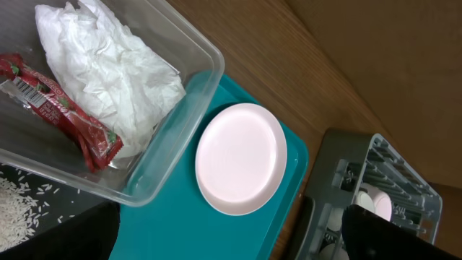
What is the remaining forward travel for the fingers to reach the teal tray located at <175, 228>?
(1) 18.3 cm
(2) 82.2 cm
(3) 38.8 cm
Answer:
(1)
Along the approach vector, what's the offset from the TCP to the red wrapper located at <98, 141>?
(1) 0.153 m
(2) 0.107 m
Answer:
(1)
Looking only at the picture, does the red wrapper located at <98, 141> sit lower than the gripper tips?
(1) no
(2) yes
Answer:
(1)
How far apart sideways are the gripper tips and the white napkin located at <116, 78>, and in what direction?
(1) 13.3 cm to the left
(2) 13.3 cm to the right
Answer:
(1)
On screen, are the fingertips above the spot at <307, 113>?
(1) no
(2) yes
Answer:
(1)
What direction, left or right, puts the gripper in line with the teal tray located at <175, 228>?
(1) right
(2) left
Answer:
(2)
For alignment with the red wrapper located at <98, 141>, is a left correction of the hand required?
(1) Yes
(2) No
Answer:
(1)
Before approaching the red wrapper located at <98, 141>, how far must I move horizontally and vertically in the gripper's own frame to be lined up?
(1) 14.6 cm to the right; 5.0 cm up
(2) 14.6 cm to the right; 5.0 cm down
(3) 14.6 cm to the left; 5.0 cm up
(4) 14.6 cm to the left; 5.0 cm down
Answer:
(4)
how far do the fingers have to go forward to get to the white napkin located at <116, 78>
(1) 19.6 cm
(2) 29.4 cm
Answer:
(1)
